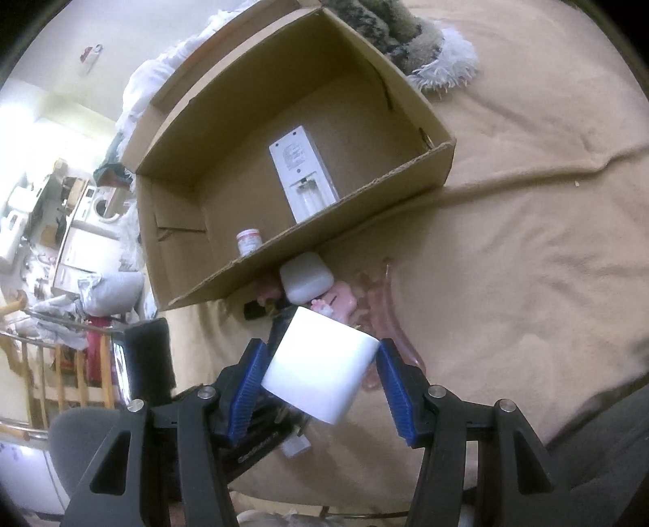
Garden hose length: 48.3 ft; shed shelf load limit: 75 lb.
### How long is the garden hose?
The garden hose is 48.3 ft long.

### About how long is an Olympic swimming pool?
An Olympic swimming pool is 50 metres long.

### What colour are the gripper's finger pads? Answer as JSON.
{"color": "blue"}

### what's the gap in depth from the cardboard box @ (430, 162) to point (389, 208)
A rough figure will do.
7 cm

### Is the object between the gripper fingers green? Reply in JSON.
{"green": false, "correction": "The object between the gripper fingers is white."}

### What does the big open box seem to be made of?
It seems to be made of brown cardboard.

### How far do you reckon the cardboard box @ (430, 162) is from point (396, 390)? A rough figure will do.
13 cm

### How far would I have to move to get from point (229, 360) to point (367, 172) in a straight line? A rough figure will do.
25 cm

